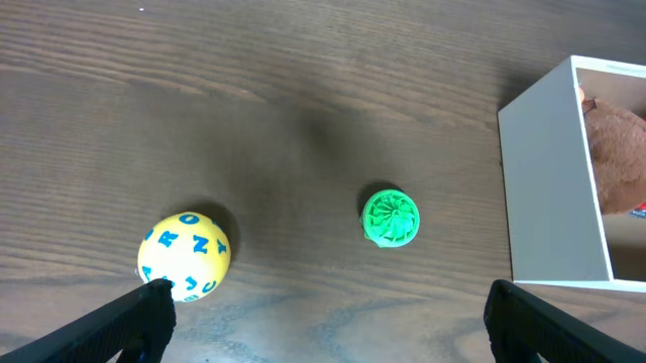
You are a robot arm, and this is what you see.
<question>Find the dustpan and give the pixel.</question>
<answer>not in the image</answer>
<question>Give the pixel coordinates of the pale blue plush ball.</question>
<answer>not in frame</answer>
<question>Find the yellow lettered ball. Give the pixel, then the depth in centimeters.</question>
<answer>x=186, y=256, 22.8 centimetres</answer>
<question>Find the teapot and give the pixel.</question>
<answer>no teapot in view</answer>
